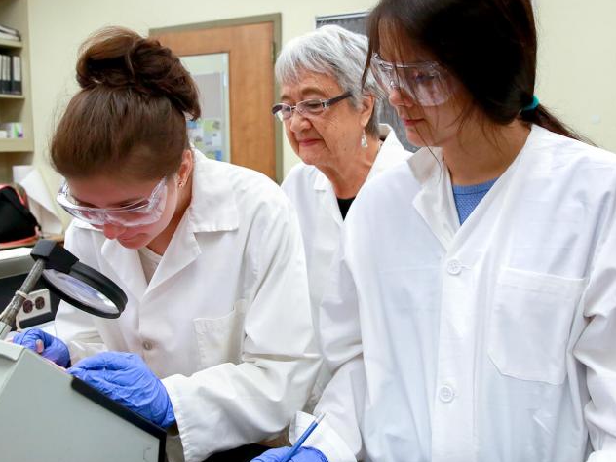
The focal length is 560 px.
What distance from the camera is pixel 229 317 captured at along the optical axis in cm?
123

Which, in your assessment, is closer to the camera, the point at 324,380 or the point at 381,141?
the point at 324,380

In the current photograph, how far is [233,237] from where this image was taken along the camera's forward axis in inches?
49.2

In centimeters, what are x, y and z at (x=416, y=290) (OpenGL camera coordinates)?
(20, -11, -102)

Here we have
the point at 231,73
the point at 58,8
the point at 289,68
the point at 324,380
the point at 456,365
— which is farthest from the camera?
the point at 58,8

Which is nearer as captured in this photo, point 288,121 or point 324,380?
point 324,380

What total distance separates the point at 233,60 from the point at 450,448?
3364 millimetres

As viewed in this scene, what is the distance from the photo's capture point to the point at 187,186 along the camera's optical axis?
1.30 m

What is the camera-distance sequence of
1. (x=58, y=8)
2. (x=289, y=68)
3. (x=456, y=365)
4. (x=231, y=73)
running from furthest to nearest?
1. (x=58, y=8)
2. (x=231, y=73)
3. (x=289, y=68)
4. (x=456, y=365)

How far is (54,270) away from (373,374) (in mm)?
565

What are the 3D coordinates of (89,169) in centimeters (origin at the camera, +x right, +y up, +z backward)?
(-41, 12, -106)

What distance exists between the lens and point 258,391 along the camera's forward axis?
3.62 feet

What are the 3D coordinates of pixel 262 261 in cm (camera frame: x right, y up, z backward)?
(-10, -7, -123)

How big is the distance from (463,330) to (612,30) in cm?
257

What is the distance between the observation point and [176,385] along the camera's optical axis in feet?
3.46

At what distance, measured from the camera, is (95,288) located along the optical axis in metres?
0.87

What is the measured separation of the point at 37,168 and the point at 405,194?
181 inches

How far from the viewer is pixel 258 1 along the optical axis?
147 inches

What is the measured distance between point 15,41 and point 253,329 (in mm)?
4660

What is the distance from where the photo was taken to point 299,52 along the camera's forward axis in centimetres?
184

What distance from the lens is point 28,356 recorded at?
0.71 m

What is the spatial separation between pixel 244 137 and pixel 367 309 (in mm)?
2979

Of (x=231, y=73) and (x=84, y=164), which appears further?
(x=231, y=73)
